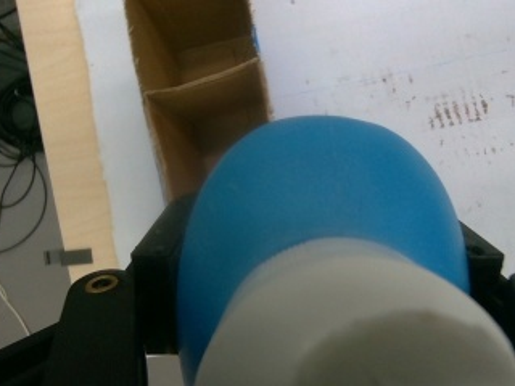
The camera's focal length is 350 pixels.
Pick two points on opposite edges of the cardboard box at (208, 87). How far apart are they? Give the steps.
Physical size ≈ 10.2 cm
Opposite edges: (144, 100), (261, 77)
Apparent size = √((261 - 144)² + (100 - 77)²) = 119 px
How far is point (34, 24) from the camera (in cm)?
45.8
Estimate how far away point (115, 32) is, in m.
0.443
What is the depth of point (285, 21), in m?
0.433
